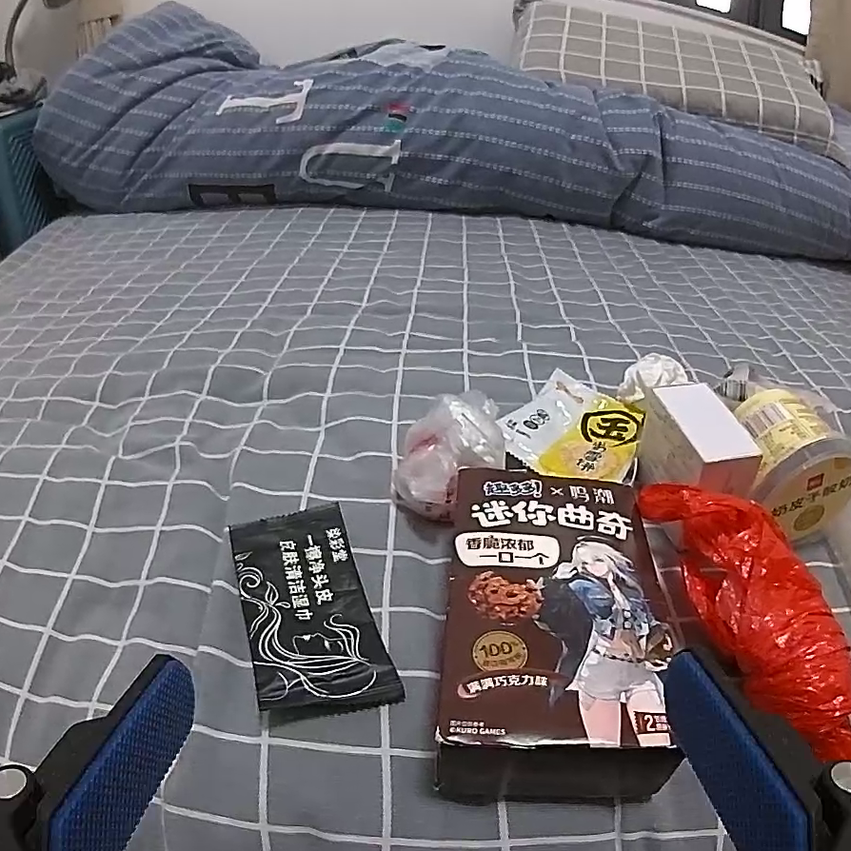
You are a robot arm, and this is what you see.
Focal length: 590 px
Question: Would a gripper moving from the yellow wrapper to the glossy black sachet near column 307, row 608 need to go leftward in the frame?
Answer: Yes.

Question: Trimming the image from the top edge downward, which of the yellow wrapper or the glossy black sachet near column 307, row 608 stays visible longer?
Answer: The glossy black sachet.

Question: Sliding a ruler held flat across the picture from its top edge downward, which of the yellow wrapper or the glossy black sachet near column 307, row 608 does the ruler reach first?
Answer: The yellow wrapper.

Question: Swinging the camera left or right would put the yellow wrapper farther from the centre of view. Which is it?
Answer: Left.

